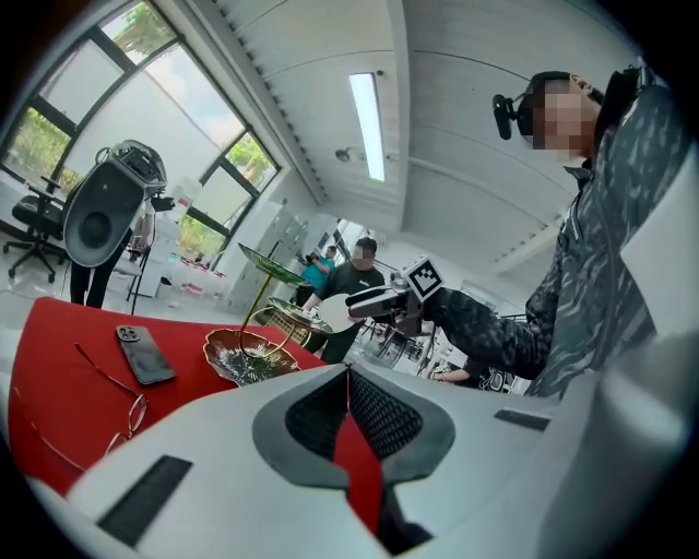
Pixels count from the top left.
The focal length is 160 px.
the depth at the point at x=395, y=197? Give it in m.
2.54 meters
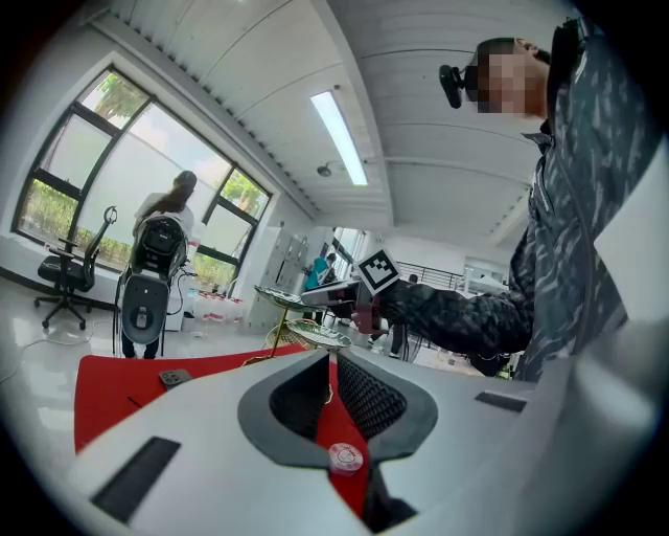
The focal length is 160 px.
the depth at the point at x=290, y=175? Give it in m.
2.71 meters
